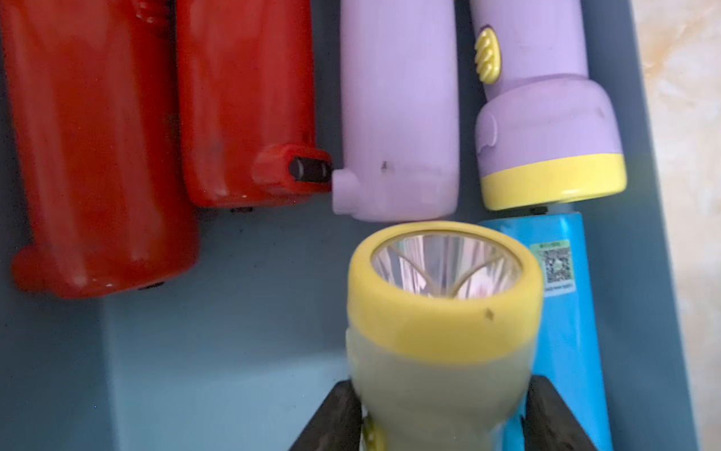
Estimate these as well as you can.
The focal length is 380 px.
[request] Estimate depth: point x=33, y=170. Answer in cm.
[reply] 10.6 centimeters.
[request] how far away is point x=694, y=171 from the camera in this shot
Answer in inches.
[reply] 5.1 inches.
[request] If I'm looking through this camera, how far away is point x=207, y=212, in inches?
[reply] 5.4 inches.
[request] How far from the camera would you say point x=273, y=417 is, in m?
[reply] 0.140 meters.
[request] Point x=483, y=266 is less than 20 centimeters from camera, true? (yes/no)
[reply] Yes.
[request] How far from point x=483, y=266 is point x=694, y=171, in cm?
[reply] 11.5 centimeters.
